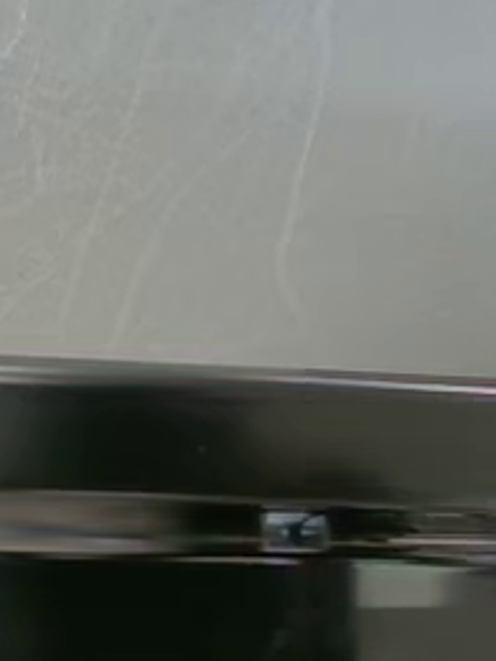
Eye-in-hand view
Give the depth of the light table at (268, 6) relative to the camera.
Answer: approximately 4.7 inches
Give me the depth of the metal tray at (268, 400).
Answer: approximately 3.5 inches
What's the as-the-crow-flies distance from the metal tray at (268, 400) to the light table at (268, 6)?
Answer: approximately 2.0 inches
Pixel (197, 260) and pixel (237, 418): which of them is farther from the lens?
Answer: pixel (197, 260)
From where this photo was taken, how far away is pixel (426, 588)?
Answer: approximately 5.1 inches
Find the depth of pixel (1, 67).
Answer: approximately 4.5 inches
What depth would a depth sensor at the camera report for pixel (413, 552)?
Answer: approximately 5.0 inches
Judging from the image, how far is pixel (237, 418) from pixel (426, 588)?
Answer: approximately 2.1 inches
